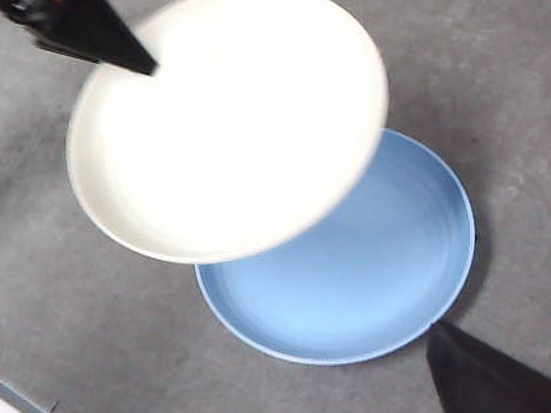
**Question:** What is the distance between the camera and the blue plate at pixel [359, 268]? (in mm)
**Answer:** The depth is 428 mm.

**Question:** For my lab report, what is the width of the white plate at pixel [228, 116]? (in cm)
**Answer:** About 18.6 cm.

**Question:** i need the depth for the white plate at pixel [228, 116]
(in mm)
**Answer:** The white plate at pixel [228, 116] sits about 369 mm away.

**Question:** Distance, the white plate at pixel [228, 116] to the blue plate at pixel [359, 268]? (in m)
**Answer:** That's roughly 0.152 m.

